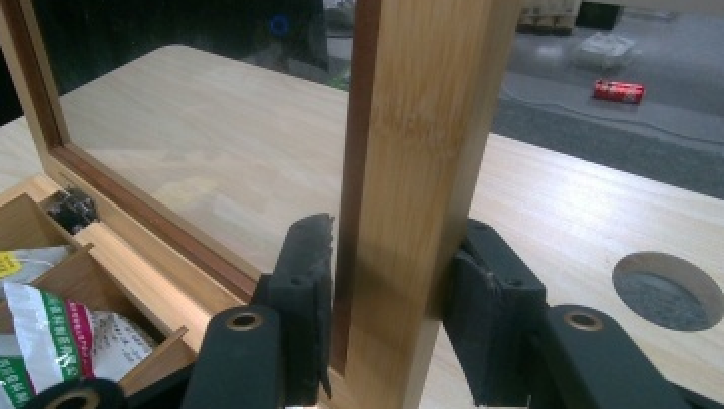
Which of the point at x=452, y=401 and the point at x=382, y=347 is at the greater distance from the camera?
It would be the point at x=452, y=401.
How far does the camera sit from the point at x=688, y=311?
Approximately 9.1 inches.
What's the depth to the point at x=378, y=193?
2.9 inches.
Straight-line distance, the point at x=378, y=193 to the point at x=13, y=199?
Best guess: 8.8 inches.
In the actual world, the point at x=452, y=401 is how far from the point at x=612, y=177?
Best guess: 7.5 inches.
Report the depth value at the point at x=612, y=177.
Approximately 11.6 inches.
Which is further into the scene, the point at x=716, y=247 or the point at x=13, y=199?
It's the point at x=716, y=247.
